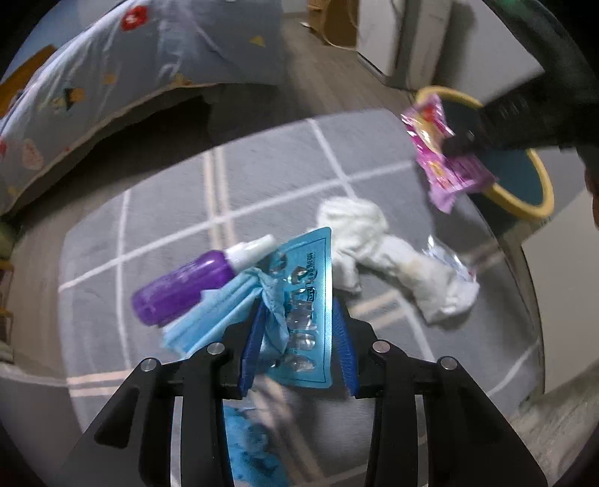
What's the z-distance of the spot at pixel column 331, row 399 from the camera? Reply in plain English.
From where the picture was taken, the spot at pixel column 331, row 399 is about 13.8 cm away.
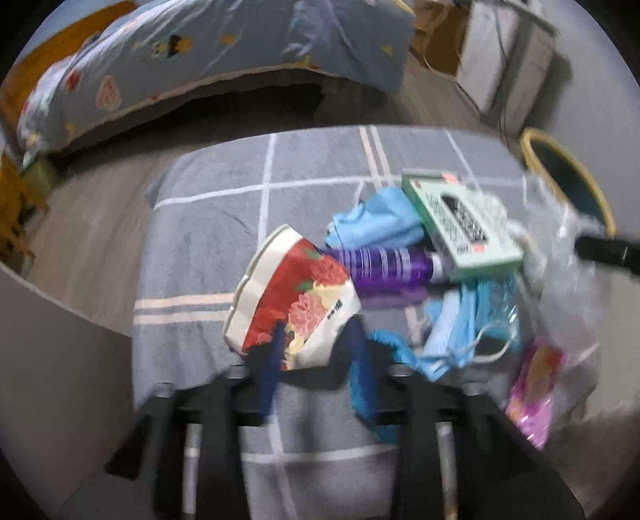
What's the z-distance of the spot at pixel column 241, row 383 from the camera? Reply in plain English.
From where the picture was taken, the spot at pixel column 241, row 383 is about 7.3 cm away.
